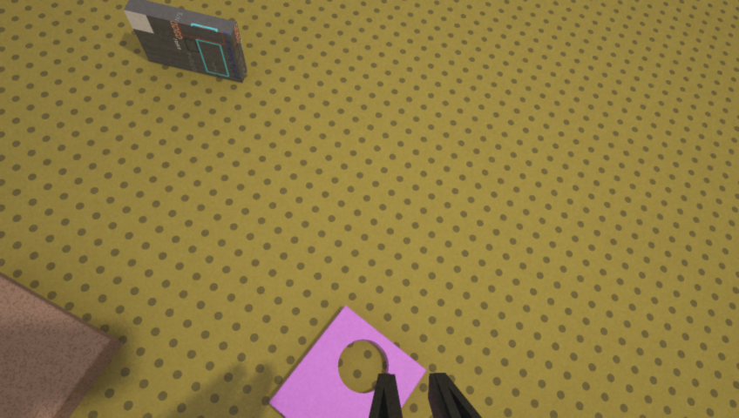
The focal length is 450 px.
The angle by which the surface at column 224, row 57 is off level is 90 degrees.
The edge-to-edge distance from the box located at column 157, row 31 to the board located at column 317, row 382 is 0.196 meters.
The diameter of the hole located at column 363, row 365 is 0.032 meters.
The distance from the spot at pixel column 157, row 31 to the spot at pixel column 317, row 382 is 0.268 meters.
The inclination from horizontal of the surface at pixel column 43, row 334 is 0 degrees.
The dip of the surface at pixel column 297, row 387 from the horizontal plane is 0 degrees.
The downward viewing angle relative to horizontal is 67 degrees.
